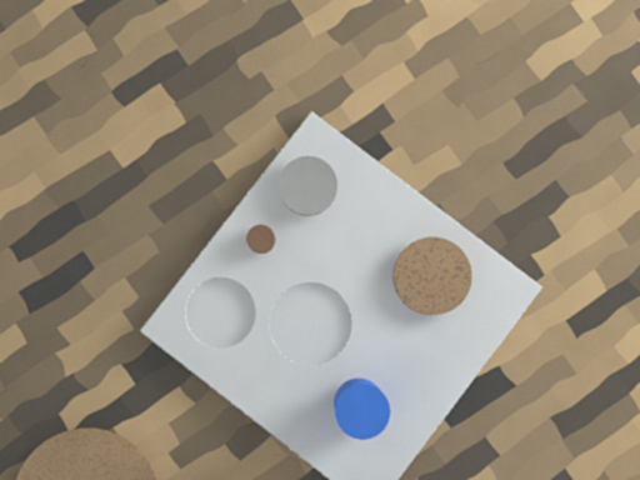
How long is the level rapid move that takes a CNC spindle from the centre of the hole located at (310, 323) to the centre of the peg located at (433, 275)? 81 mm
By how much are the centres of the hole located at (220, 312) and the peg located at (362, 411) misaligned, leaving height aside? 103 mm
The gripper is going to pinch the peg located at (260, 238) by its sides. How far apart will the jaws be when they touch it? 18 mm
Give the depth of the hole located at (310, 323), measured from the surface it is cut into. 4 mm
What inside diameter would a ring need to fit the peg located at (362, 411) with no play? 31 mm
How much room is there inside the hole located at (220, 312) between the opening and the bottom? 5 mm
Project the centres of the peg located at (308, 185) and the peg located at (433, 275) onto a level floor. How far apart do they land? 96 mm
